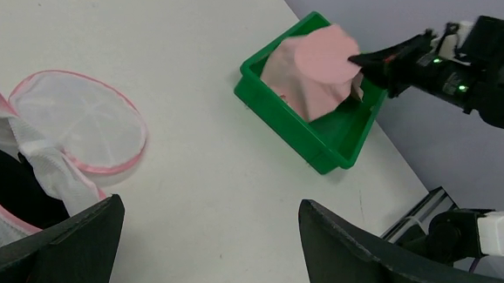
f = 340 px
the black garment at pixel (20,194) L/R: left
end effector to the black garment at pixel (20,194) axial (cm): 8.7
